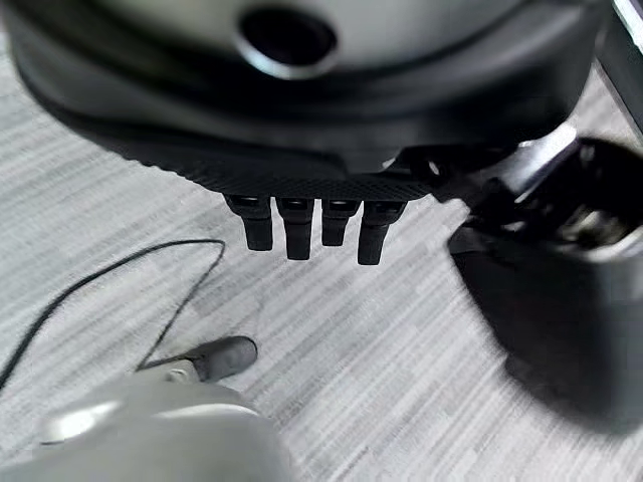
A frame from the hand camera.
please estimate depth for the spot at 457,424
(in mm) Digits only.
707
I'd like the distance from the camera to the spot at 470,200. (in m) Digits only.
0.086
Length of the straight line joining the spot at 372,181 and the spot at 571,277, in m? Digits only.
0.054
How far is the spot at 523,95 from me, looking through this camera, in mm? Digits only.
52
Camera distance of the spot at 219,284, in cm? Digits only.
58.0
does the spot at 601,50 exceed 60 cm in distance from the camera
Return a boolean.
true
